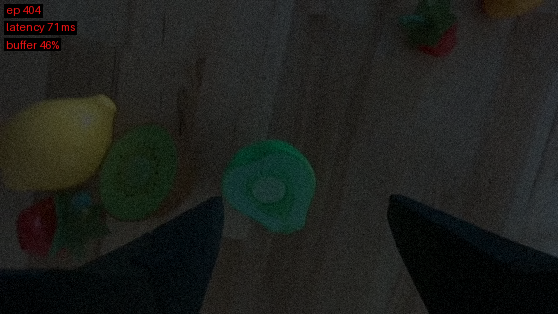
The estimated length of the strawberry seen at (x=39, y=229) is 2.6 cm.
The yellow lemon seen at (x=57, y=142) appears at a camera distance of 12.6 cm.
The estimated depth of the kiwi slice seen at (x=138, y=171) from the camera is 13.3 cm.
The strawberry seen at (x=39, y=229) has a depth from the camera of 13.5 cm.
